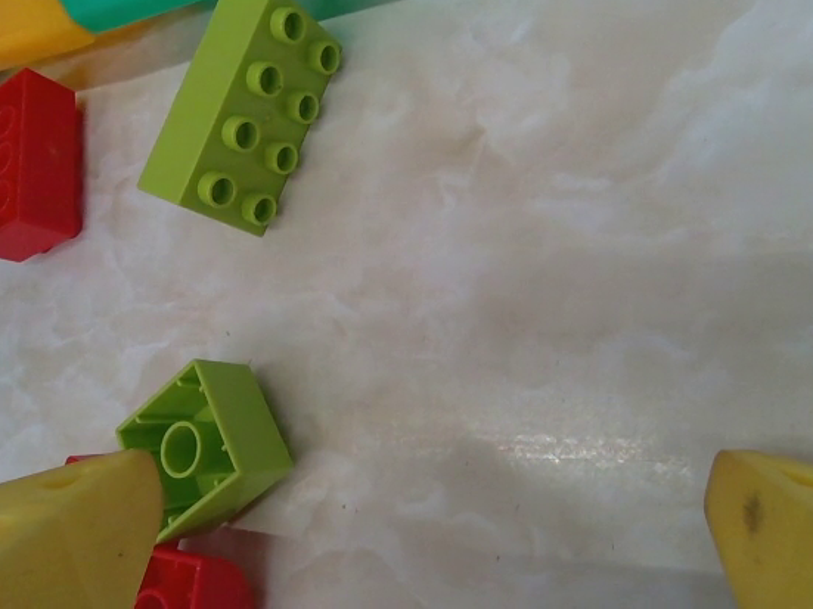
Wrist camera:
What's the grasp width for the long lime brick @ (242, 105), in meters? roughly 0.036 meters
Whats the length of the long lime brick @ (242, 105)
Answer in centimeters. That's around 6.2 centimeters.
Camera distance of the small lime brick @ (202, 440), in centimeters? Maybe 13.7 centimeters.
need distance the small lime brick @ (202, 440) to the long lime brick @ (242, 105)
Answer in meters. Approximately 0.086 meters.
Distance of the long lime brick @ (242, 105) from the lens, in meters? It's roughly 0.154 meters from the lens.
